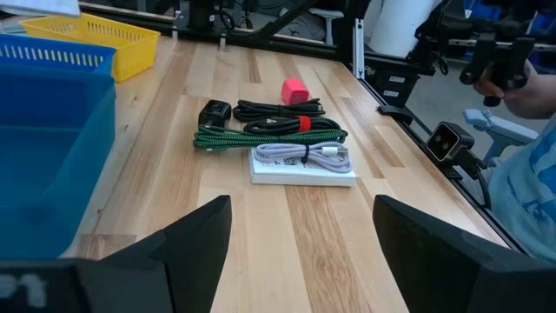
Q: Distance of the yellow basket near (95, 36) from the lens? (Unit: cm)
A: 51.0 cm
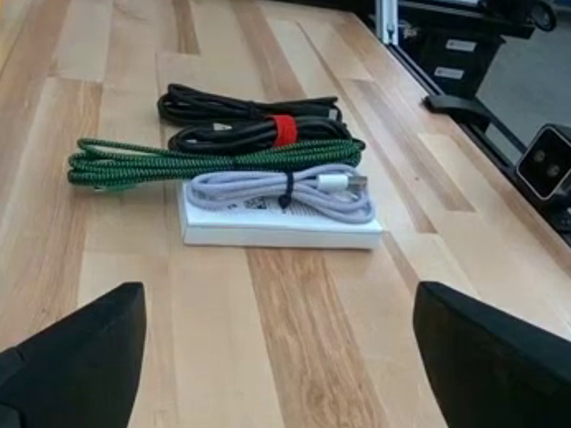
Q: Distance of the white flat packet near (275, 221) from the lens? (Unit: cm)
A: 32.6 cm
